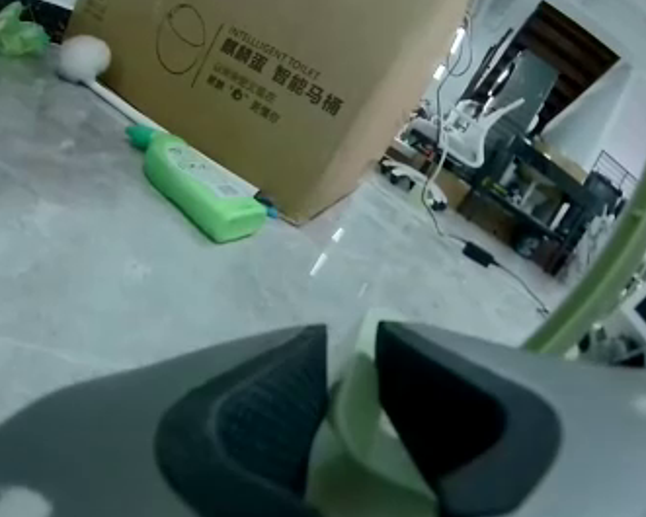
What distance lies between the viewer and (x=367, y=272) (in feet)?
1.528

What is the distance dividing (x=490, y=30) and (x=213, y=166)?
5163 millimetres

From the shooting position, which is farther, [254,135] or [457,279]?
[457,279]

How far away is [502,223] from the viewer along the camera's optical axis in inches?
111.49

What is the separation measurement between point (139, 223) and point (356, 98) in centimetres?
32.0

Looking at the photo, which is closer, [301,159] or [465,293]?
[301,159]

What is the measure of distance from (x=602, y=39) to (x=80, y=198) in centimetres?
462.8

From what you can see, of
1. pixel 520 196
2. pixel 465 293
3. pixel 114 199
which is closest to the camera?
pixel 114 199

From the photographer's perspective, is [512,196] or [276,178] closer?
[276,178]

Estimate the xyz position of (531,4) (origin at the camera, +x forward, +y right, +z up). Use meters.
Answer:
(2.230, 2.645, 3.037)

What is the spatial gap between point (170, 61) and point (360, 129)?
0.366 metres

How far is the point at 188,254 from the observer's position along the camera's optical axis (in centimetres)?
27.6

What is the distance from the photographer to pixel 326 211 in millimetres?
613

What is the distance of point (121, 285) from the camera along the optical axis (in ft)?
0.676

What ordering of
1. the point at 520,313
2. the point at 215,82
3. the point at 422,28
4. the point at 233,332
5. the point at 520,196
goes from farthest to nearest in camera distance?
the point at 520,196, the point at 520,313, the point at 215,82, the point at 422,28, the point at 233,332

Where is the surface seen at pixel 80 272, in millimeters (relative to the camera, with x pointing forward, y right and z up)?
(190, -177, -19)

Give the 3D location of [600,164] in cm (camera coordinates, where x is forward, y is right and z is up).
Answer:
(257.4, 338.0, 94.1)

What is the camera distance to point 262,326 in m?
0.258

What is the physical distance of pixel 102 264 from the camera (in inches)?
8.18

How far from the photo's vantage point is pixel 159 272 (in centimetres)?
23.9

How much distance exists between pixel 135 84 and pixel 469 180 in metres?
3.128

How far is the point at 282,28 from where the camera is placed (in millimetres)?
353

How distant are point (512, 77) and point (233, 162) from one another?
11.783 feet
